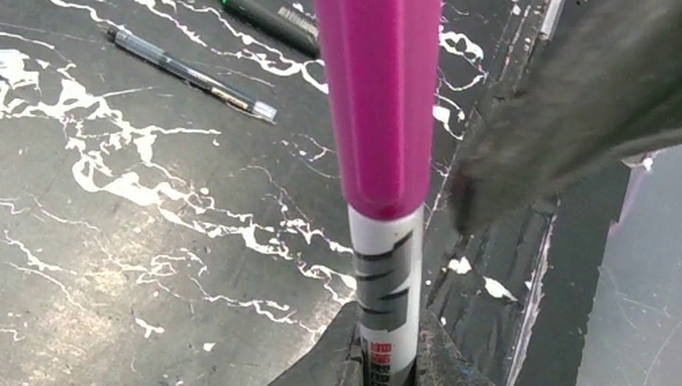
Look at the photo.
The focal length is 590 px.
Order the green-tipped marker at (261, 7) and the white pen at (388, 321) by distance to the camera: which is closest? white pen
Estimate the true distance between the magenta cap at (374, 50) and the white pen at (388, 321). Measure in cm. 5.4
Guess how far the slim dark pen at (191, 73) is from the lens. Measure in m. 0.406
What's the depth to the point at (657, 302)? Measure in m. 0.468
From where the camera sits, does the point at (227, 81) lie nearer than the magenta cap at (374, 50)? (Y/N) N
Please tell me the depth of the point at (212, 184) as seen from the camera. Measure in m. 0.383
